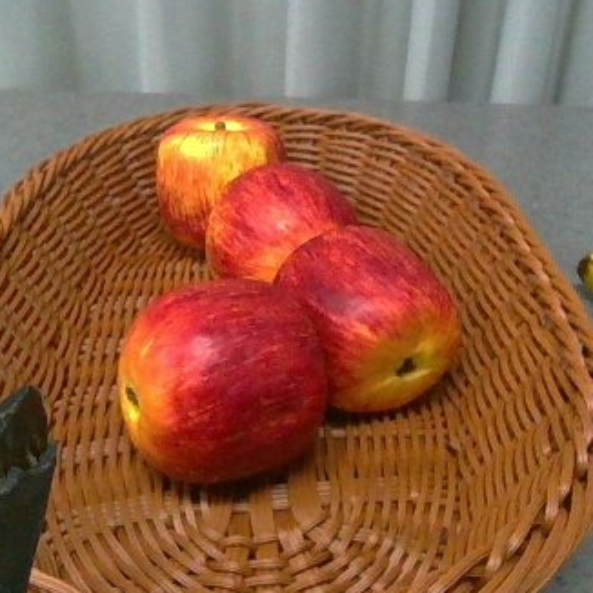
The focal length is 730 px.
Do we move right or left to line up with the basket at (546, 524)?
Right.

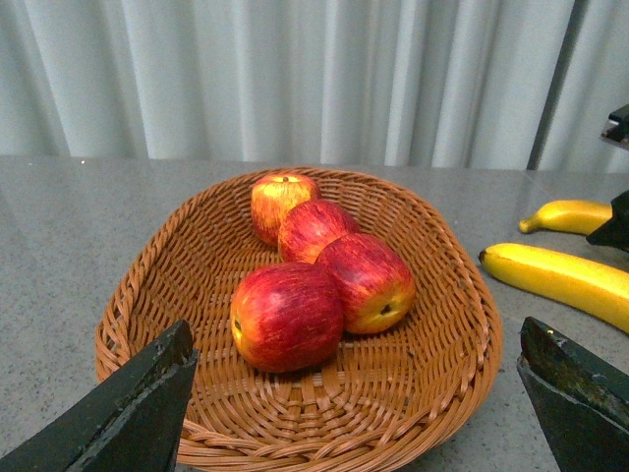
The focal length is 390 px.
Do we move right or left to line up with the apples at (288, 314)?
Left.

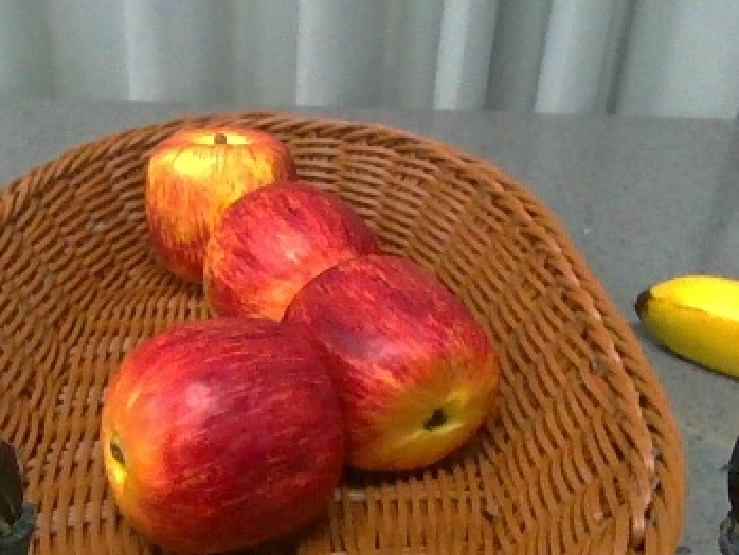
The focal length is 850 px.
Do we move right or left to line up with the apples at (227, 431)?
Left.

